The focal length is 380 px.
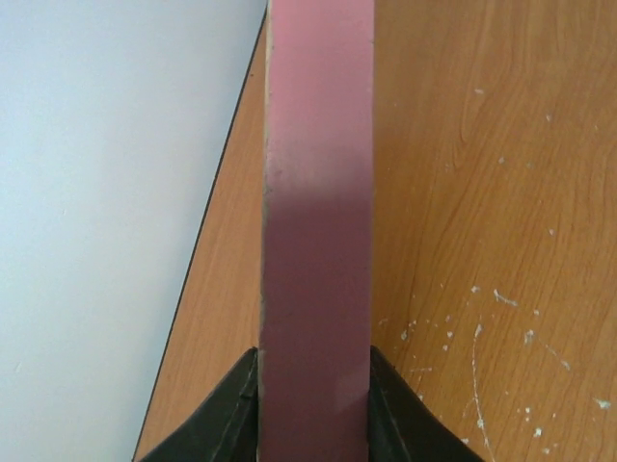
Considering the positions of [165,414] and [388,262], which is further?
[165,414]

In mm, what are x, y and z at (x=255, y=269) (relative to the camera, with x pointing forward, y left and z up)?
(511, 67, -50)

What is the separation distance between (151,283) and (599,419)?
56.4 centimetres

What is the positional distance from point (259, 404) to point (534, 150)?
1.074ft

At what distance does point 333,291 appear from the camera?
77 millimetres

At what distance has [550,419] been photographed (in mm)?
271

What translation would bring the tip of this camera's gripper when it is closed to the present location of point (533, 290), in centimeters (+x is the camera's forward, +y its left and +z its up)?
(19.9, -17.8, -1.1)

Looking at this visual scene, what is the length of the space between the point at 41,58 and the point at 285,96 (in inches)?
20.13

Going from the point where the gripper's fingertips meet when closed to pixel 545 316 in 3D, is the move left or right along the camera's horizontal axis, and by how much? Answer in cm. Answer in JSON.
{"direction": "right", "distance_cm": 18.2}

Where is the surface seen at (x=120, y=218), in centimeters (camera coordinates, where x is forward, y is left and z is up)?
(54.4, 26.8, 1.9)

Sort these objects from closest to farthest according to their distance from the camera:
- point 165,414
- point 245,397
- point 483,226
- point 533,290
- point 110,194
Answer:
point 245,397 < point 533,290 < point 483,226 < point 110,194 < point 165,414

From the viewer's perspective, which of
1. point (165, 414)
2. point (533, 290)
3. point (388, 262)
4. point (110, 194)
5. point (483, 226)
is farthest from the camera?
point (165, 414)

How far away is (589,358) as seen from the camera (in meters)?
0.26

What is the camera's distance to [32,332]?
1.620 feet

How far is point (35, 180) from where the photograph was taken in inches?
18.22

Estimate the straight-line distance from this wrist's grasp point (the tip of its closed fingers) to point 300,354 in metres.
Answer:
0.02

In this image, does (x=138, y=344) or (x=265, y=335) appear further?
(x=138, y=344)

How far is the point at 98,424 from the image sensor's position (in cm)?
58.4

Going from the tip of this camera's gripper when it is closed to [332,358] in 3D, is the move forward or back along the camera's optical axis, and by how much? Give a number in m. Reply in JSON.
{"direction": "back", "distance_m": 0.018}

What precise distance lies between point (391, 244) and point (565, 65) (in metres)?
0.21

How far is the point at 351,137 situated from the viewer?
0.08m

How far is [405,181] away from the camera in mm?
388

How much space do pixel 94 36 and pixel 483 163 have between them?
1.605 ft

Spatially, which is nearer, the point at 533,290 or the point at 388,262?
the point at 533,290

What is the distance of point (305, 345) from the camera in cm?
7.6

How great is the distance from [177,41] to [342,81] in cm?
56.8

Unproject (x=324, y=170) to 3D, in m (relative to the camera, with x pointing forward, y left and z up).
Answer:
(0.079, -0.004, 0.013)
